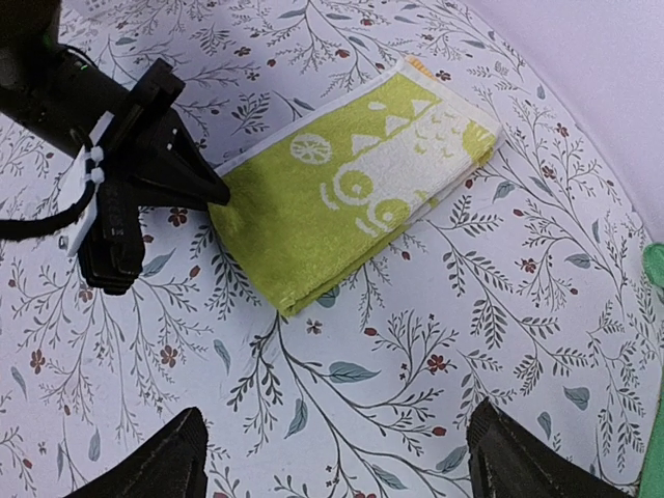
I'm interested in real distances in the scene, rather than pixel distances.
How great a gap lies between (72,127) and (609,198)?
18.22 inches

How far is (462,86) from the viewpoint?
12.84 inches

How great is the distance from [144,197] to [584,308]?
13.64 inches

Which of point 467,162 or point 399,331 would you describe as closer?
point 399,331

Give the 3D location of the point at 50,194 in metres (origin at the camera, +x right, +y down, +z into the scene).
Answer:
(-0.262, -0.048, 0.252)

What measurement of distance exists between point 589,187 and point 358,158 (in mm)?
245

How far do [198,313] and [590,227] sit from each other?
0.347 metres

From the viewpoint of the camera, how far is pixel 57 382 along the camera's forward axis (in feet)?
0.646

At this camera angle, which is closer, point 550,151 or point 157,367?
point 157,367

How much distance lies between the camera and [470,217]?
0.269 metres

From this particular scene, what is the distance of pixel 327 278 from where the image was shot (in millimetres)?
227

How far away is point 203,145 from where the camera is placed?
27.8 cm

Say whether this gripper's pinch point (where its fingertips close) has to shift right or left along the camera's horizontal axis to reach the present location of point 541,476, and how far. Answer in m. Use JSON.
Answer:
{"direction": "right", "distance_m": 0.041}

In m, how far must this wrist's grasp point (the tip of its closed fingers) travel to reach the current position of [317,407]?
0.128

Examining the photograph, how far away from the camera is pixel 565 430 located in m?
0.208

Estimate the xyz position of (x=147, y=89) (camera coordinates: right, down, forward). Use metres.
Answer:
(-0.103, -0.087, 0.165)

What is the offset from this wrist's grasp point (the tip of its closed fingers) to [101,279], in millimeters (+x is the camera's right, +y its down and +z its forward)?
(-105, -38, 41)

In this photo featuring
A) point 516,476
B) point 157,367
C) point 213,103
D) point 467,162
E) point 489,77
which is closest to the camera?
point 516,476

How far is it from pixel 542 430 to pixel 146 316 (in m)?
0.301

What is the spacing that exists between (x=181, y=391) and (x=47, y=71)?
217 millimetres

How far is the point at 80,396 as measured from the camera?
0.196 meters

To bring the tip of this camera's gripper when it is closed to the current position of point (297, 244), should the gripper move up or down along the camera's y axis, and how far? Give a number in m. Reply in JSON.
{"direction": "up", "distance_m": 0.054}

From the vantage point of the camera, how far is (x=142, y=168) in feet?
0.612

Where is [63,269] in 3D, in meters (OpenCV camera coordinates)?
(-0.219, 0.018, 0.230)

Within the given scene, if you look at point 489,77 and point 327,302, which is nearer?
point 327,302

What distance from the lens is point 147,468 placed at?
0.197 ft

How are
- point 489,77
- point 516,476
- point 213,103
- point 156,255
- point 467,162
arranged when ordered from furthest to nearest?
1. point 489,77
2. point 213,103
3. point 467,162
4. point 156,255
5. point 516,476
